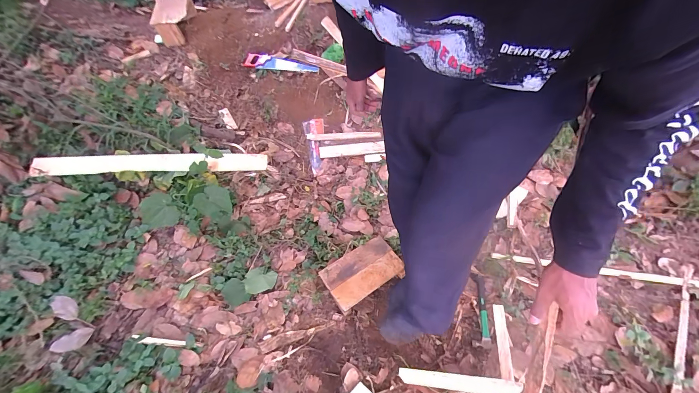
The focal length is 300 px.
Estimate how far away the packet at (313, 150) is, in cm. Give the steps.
Endpoints: (307, 121), (318, 174)
Physical size ≈ 28.3 cm
Apparent size = √((318 − 307)² + (174 − 121)²) = 54 px
Distance from the camera = focal length × physical size / apparent size = 300 × 28.3 / 54 = 157.2 cm
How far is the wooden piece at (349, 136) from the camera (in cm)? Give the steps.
Endpoints: (306, 137), (381, 134)
Physical size ≈ 39.6 cm
Apparent size = √((381 − 306)² + (137 − 134)²) = 75 px
Distance from the camera = focal length × physical size / apparent size = 300 × 39.6 / 75 = 158.4 cm
